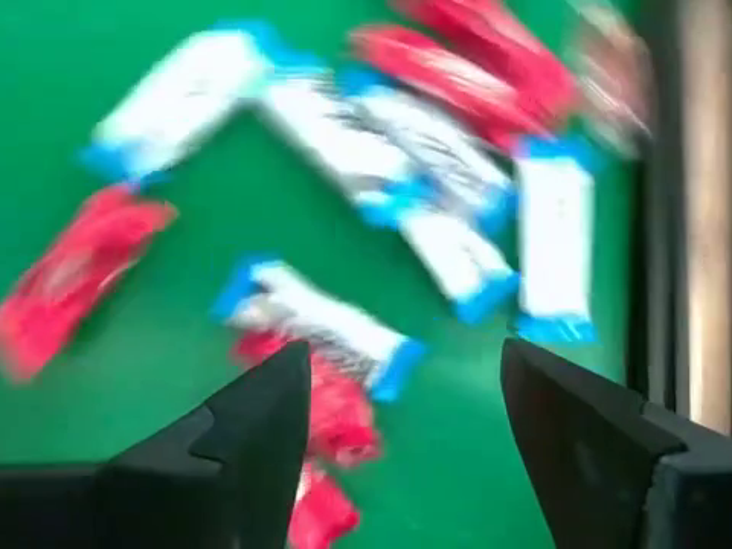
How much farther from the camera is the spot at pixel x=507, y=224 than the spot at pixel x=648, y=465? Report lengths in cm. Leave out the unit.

18

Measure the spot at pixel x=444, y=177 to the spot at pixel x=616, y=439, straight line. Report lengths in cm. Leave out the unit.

17

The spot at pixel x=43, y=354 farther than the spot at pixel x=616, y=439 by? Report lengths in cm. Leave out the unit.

16

